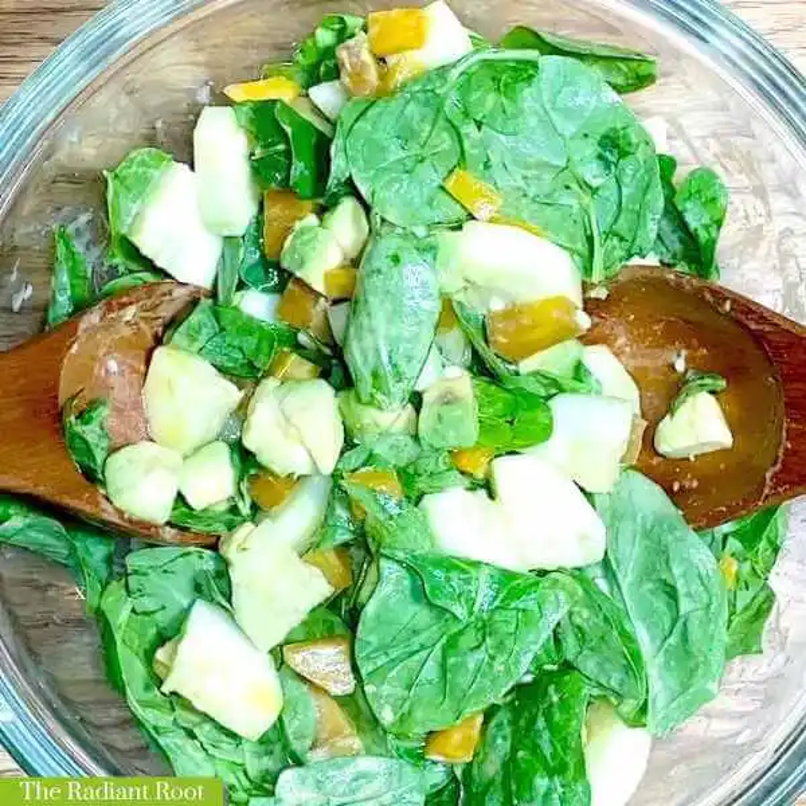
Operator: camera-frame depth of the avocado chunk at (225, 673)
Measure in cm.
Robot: Around 47.5cm.
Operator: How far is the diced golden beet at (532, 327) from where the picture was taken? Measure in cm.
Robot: Around 48.1cm.
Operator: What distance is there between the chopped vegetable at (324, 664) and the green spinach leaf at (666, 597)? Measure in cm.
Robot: Around 8.7cm.
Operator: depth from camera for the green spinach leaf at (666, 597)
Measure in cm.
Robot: Around 48.8cm.
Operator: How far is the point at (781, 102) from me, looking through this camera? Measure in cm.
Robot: Around 51.9cm.
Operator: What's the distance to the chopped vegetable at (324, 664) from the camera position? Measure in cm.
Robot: Around 48.5cm.
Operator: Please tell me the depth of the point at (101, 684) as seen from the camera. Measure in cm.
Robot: Around 51.1cm.
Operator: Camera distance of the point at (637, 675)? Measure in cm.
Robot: Around 47.8cm.
